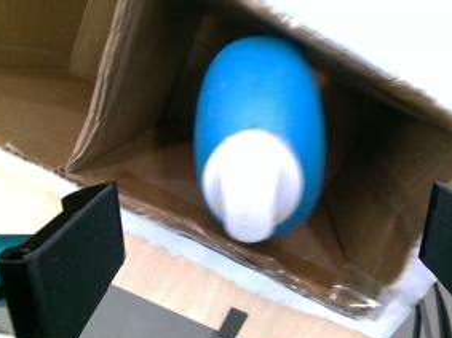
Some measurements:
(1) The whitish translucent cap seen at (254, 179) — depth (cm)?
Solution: approximately 10.4 cm
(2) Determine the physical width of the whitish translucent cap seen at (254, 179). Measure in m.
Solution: approximately 0.032 m
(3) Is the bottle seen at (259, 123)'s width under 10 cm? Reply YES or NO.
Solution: YES
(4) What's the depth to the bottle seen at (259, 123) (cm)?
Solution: approximately 12.2 cm
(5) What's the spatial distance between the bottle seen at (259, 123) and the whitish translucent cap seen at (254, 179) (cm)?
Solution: approximately 2.7 cm
